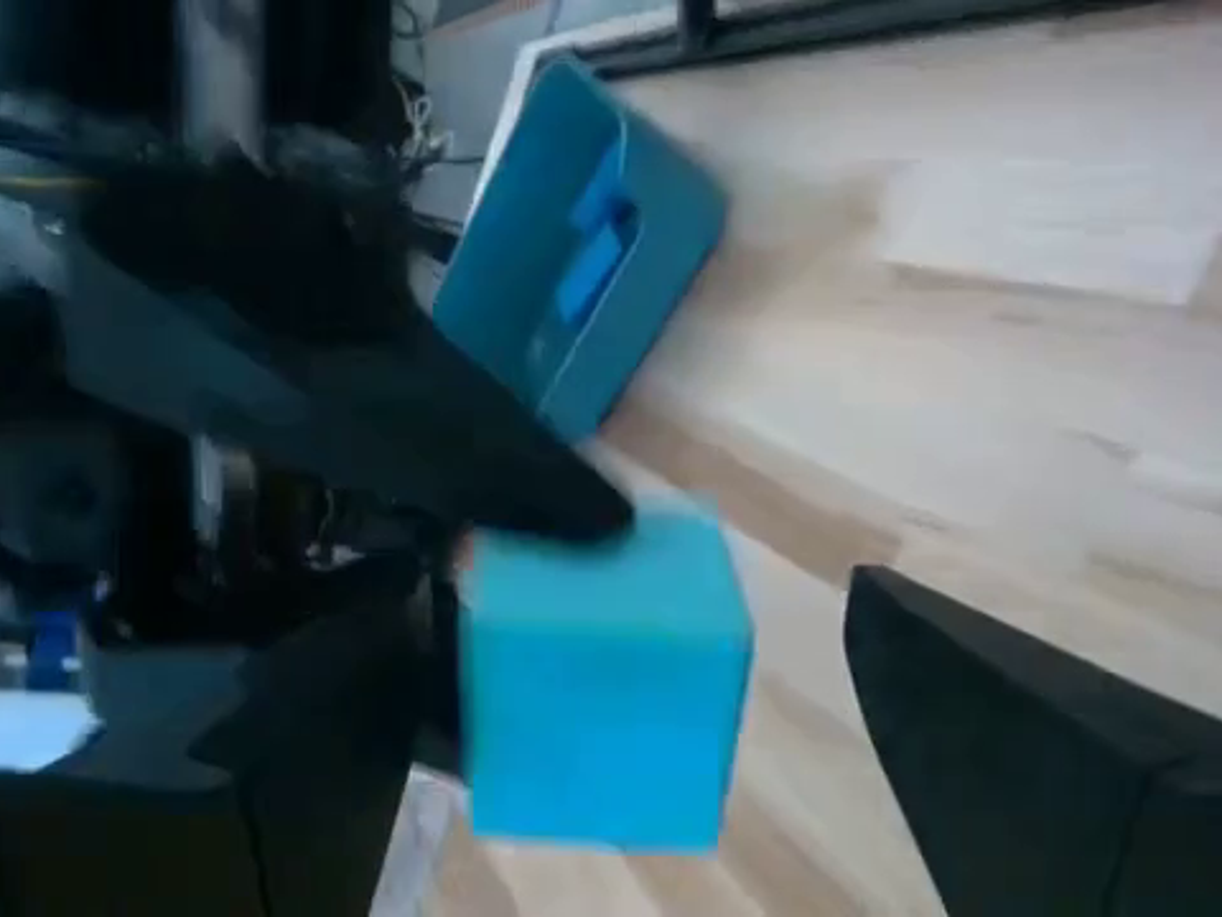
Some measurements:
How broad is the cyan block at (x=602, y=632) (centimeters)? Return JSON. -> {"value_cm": 3.0}
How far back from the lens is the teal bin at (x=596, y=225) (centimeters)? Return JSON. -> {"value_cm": 49.8}
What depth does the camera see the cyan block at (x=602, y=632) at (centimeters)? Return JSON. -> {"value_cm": 8.6}
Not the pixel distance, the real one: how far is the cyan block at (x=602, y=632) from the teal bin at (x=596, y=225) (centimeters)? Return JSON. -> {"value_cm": 44.4}
